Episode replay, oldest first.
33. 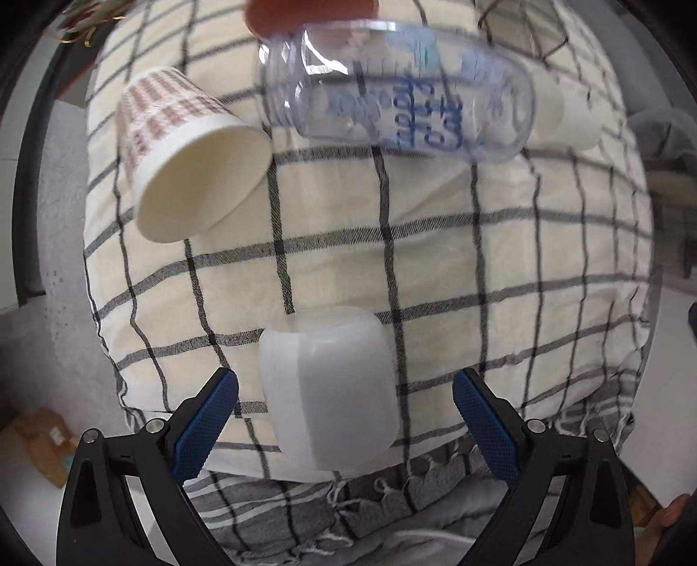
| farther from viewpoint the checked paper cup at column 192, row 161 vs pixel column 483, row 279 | Pixel column 483, row 279 |
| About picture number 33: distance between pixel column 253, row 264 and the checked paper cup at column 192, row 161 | 0.07 m |
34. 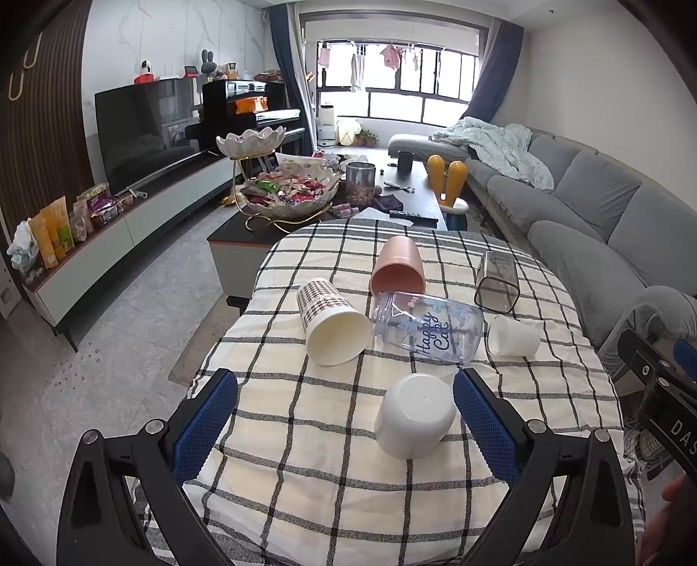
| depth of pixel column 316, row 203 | 0.66 m |
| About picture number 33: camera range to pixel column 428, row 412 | 0.18 m |
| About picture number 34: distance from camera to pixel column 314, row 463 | 0.21 m |
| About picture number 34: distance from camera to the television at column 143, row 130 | 1.20 m |
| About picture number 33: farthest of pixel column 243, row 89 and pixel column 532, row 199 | Pixel column 532, row 199 |
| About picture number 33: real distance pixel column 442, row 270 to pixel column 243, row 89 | 0.17 m |
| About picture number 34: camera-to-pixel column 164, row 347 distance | 0.88 m |
